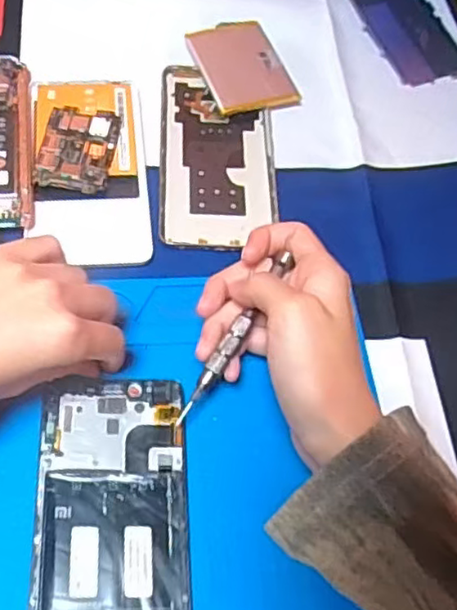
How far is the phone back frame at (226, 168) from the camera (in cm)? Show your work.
Endpoints: (194, 67), (193, 247)
True size ≈ 11.9 cm
Size in the image = √((194 - 193)² + (247 - 67)²) = 180 px
Focal length ≈ 640 px
Depth = focal length · true size / size in the image = 640 · 11.9 / 180 = 42.3 cm
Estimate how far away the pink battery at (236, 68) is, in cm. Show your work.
Endpoints: (185, 35), (299, 104)
True size ≈ 9.5 cm
Size in the image = √((299 - 185)² + (104 - 35)²) = 133 px
Depth = focal length · true size / size in the image = 640 · 9.5 / 133 = 45.7 cm
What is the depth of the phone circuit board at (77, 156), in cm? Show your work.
Endpoints: (97, 110), (84, 194)
True size ≈ 5.5 cm
Size in the image = √((97 - 84)² + (194 - 110)²) = 85 px
Depth = focal length · true size / size in the image = 640 · 5.5 / 85 = 41.4 cm
